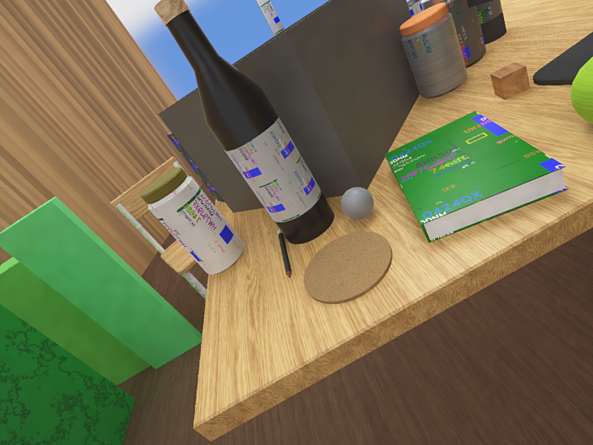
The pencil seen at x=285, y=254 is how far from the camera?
16.8 inches

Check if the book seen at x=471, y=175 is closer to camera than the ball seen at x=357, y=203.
Yep

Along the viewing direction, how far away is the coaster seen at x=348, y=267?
13.7 inches

